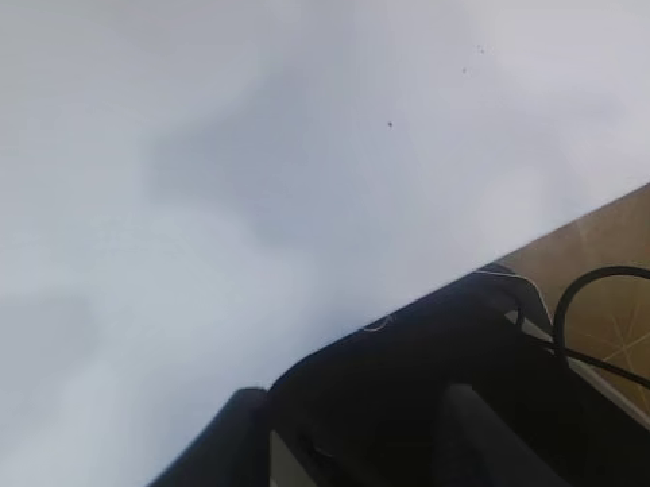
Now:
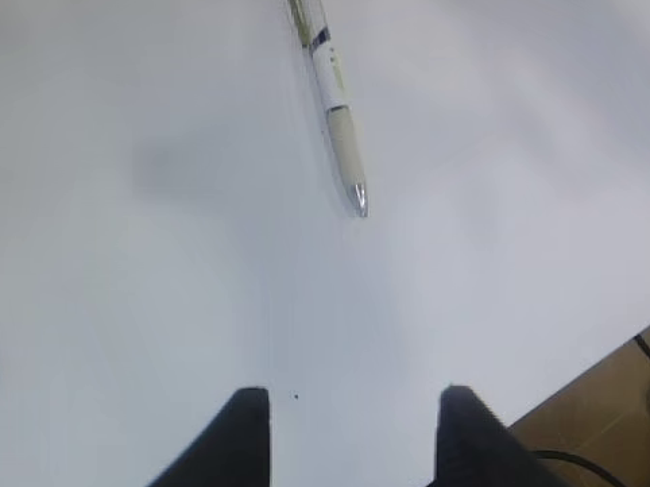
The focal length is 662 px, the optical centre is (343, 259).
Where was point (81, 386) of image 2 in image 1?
[157, 78]
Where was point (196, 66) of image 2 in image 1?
out of view
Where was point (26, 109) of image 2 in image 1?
out of view
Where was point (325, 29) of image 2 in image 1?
out of view
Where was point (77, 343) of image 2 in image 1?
[154, 28]
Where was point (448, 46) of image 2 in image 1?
out of view
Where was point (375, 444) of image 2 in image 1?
[474, 192]
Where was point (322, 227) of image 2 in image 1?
out of view
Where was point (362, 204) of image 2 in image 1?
out of view
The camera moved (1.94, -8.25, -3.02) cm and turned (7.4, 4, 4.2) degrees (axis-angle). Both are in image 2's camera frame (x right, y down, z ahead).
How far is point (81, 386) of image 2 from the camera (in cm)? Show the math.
Match in image 1: (157, 78)
Lens distortion: small
Corrected for the turn = (157, 78) rotated by (-7.4, -4, -4.2) degrees = (102, 180)
Shift in y = 180 - 386 = -206 px
Pixels from centre = 180 - 259 = -79 px
Depth = (focal length × move down - pixels from centre × move ahead) / shift = (662 × (-8.25) - (-79) × (-3.02)) / (-206) = (-5461.5 - 238.58) / (-206) = -5700.08 / (-206) = 27.7 cm
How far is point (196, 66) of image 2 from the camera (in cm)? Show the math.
Match in image 1: out of view, so can't triangulate
Depth by eye ≈ 31.4 cm
